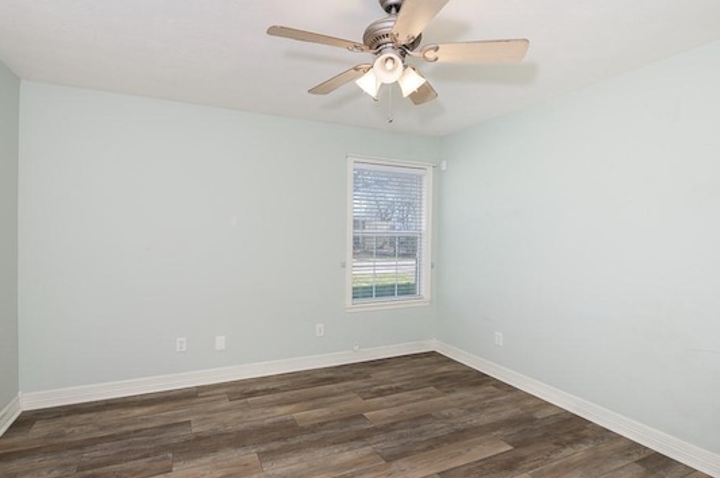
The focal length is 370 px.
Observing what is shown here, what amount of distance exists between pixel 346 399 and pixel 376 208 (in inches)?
79.2

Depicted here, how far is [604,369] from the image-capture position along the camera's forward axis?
2.87 m

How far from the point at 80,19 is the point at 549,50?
2.75 meters

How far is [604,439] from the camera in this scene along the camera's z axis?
105 inches

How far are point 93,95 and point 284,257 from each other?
82.9 inches

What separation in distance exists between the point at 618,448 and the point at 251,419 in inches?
99.1

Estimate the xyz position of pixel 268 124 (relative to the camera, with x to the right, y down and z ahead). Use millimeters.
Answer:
(-905, -1113, 3558)

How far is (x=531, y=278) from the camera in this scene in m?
3.41

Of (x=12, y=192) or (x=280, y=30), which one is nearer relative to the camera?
(x=280, y=30)

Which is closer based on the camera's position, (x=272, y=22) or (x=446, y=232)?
(x=272, y=22)

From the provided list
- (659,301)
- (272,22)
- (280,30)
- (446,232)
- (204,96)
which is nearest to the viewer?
(280,30)

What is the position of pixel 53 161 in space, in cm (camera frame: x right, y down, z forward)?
(-243, -61, 279)

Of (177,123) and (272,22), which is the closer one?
(272,22)

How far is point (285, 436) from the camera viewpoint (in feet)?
8.35

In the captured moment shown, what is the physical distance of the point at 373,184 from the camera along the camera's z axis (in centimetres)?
418

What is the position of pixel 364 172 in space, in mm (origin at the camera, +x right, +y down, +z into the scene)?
(32, -744, 4121)

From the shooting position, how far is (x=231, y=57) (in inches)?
94.0

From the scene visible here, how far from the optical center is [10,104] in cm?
253

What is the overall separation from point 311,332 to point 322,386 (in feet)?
1.96

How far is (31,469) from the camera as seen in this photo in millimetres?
2069

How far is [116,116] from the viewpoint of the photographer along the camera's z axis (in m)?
2.98

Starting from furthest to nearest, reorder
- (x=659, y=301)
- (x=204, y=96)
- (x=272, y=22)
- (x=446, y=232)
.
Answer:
(x=446, y=232), (x=204, y=96), (x=659, y=301), (x=272, y=22)

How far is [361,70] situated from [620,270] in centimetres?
233
